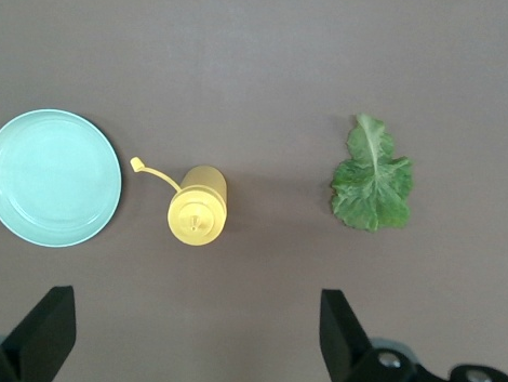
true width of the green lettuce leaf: 11 cm.
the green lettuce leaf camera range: 59 cm.
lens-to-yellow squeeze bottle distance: 44 cm.
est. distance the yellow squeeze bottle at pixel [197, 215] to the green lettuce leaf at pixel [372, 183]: 28 cm.
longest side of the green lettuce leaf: 16 cm.
